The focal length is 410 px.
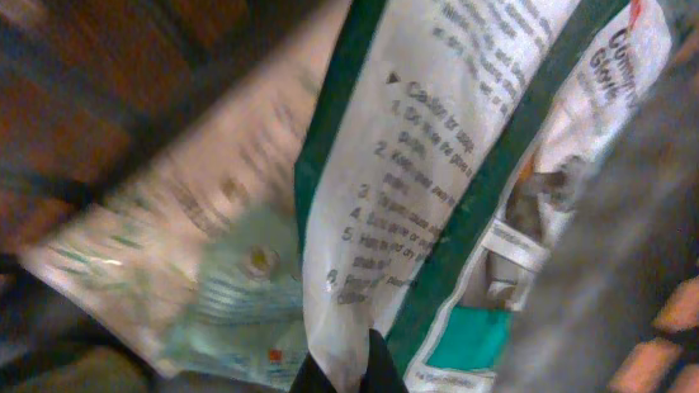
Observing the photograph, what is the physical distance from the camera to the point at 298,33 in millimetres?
163

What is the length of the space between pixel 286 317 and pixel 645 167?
188 millimetres

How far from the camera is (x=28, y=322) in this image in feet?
0.561

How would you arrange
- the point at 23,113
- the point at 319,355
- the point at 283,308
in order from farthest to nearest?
the point at 283,308, the point at 23,113, the point at 319,355

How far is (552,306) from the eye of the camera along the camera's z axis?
0.197 metres

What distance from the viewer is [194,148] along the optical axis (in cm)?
16.4

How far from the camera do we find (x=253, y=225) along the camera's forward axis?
0.152m

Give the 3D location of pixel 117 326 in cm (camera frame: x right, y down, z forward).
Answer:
(-9.4, 5.3, 16.5)

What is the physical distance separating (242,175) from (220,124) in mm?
25

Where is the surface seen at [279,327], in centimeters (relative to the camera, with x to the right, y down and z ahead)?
(-2.6, 4.9, 15.2)

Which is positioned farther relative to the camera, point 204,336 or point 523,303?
point 523,303

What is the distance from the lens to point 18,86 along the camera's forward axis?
4.31 inches

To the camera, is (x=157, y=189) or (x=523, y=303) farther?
(x=523, y=303)

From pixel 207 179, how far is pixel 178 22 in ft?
0.181

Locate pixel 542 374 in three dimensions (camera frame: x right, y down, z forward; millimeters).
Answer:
(93, 86, 195)

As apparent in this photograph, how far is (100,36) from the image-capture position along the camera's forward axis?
121 millimetres

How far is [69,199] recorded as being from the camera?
15.7 centimetres

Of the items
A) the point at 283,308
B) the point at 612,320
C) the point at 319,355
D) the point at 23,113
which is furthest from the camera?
the point at 612,320

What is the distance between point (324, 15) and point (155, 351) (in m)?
0.150

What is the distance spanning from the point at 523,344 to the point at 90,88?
8.17 inches

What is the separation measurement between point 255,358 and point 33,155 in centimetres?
10.0

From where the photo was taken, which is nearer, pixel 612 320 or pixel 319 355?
pixel 319 355

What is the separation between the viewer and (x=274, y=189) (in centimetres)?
15.3
